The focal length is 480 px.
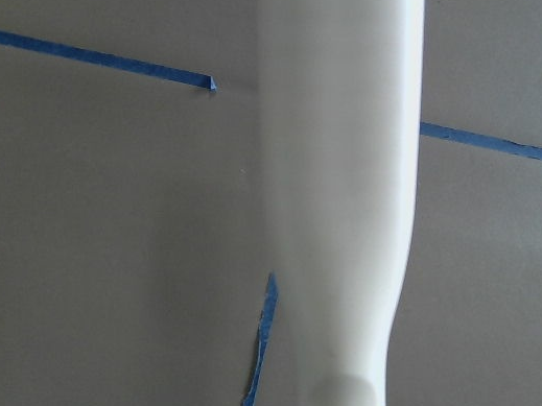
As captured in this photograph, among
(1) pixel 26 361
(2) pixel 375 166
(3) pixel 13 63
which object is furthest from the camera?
(1) pixel 26 361

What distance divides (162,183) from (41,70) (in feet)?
0.425

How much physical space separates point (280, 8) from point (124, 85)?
30.3 cm

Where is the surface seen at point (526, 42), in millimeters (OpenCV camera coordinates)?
(210, -132, 386)

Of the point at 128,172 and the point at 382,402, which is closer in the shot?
the point at 382,402

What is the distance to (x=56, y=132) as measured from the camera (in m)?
0.394

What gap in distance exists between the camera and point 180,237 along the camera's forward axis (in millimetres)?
404

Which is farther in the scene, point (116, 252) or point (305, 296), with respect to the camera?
point (116, 252)

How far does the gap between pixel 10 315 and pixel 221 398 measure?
0.190m

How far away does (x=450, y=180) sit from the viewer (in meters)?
0.399

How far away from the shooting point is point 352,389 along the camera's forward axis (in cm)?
11.2

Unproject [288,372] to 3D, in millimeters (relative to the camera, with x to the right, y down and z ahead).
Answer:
(15, 146, 417)

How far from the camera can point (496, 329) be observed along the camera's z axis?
0.413 m

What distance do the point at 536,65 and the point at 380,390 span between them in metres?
0.370

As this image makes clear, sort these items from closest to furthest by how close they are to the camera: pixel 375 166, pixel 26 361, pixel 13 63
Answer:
pixel 375 166
pixel 13 63
pixel 26 361

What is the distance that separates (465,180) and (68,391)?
0.381m

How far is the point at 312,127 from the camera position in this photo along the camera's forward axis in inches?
4.36

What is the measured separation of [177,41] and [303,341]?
1.067 feet

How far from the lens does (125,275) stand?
1.336ft

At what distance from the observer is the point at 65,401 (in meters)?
0.418

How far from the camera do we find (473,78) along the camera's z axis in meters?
0.390

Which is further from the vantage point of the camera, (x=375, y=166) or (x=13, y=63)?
(x=13, y=63)

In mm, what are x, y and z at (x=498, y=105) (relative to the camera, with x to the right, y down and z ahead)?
(189, -81, 392)
